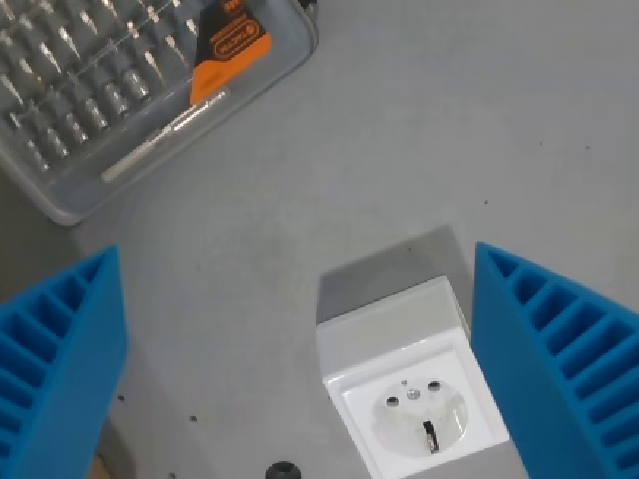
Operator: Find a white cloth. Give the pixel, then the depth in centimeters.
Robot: I can't see the white cloth here.
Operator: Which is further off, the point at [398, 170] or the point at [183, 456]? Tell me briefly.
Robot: The point at [183, 456] is further.
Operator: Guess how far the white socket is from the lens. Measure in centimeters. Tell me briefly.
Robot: It's 37.0 cm away.
